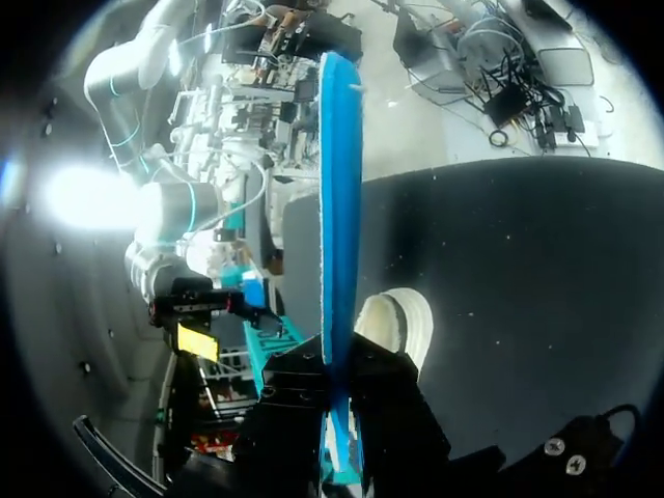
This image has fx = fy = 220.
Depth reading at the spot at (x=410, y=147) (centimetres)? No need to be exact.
108 cm.
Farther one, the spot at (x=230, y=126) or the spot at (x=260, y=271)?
The spot at (x=230, y=126).
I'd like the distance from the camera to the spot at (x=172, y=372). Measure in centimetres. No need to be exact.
343 cm.
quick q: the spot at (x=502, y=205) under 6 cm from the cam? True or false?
False.
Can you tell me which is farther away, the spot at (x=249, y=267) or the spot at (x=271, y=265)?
The spot at (x=249, y=267).
